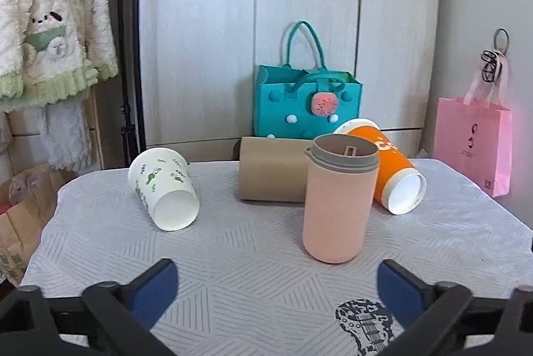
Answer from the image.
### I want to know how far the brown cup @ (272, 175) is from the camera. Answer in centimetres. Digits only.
40.5

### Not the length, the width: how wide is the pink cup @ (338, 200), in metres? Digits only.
0.058

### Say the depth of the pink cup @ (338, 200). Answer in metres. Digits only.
0.301

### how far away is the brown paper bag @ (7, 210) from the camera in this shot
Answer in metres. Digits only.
0.842

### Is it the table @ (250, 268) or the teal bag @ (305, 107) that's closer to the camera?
table

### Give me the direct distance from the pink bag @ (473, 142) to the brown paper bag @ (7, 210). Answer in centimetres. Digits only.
139.2

